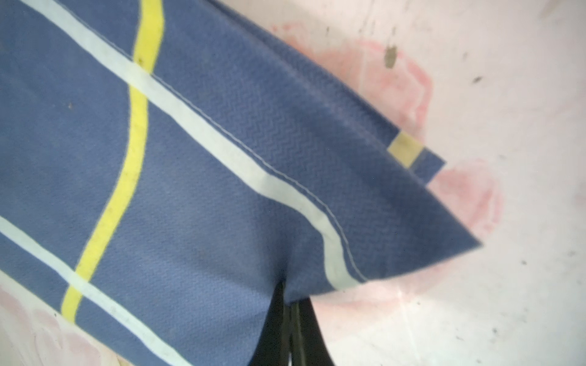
In terms of distance to the camera, which is greater: the surface at (248, 82) or the surface at (81, 239)? -> The surface at (81, 239).
Now find how far the surface at (58, 81) is from the surface at (248, 82). -> 8.6 cm.
For this image, determine the depth of the surface at (488, 101). -> 6.4 cm.
